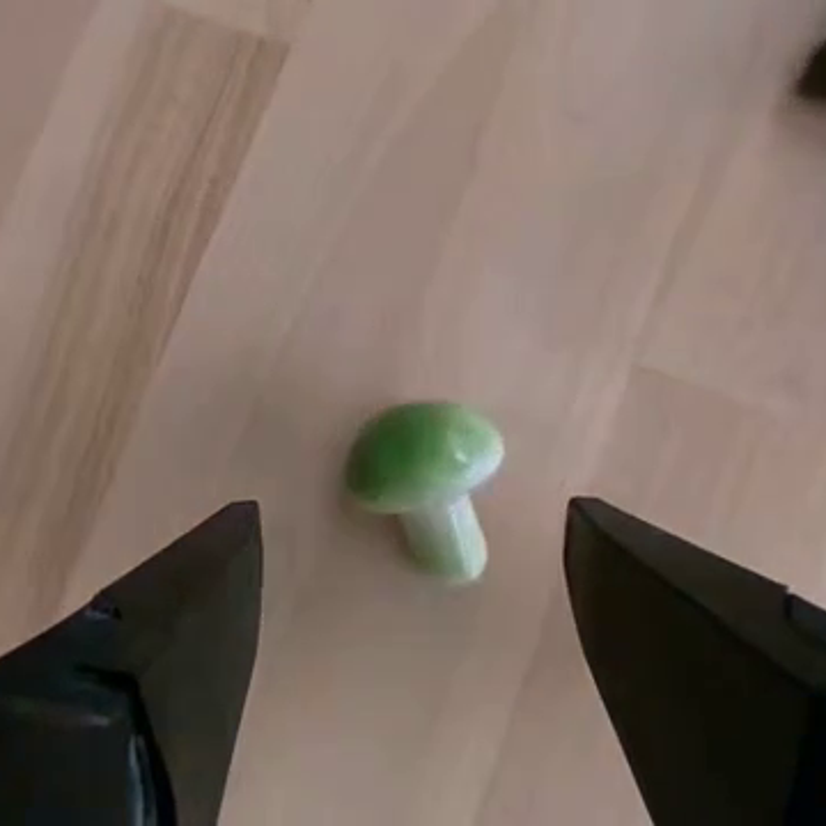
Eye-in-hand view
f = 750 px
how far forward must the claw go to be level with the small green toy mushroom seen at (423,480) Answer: 24 millimeters
